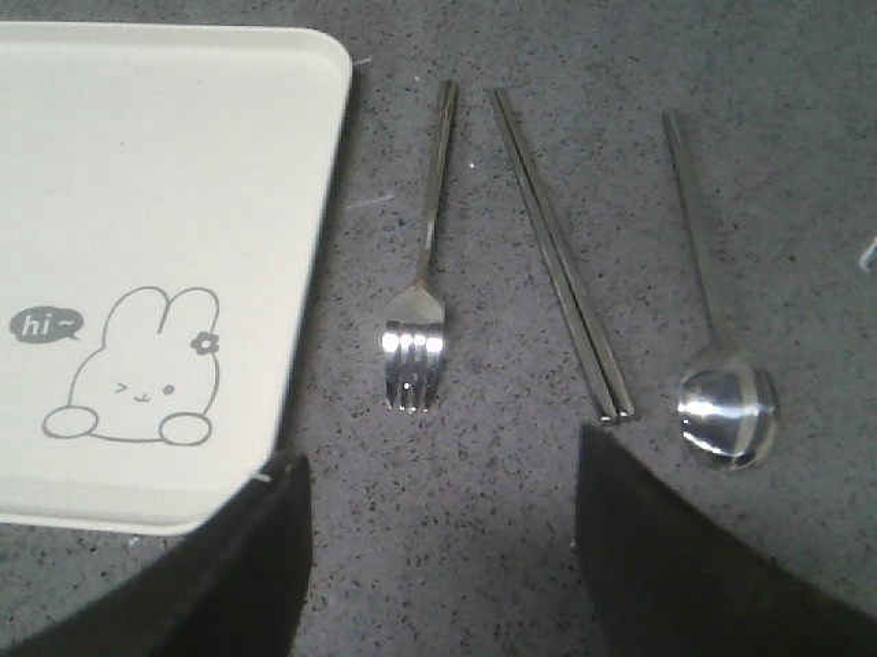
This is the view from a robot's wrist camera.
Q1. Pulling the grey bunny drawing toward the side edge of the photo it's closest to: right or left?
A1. Left

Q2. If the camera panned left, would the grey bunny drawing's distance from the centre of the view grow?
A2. No

